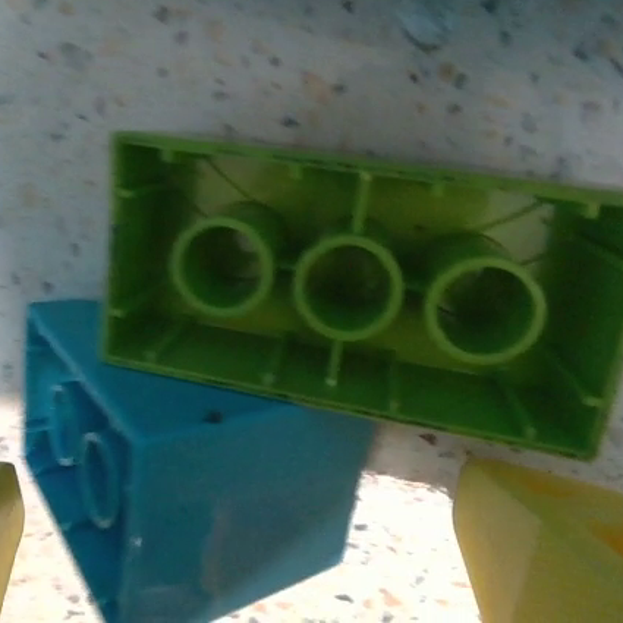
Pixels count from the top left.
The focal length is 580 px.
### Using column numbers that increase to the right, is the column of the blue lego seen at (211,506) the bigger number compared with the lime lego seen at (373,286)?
no

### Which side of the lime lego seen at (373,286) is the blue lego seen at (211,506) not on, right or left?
right

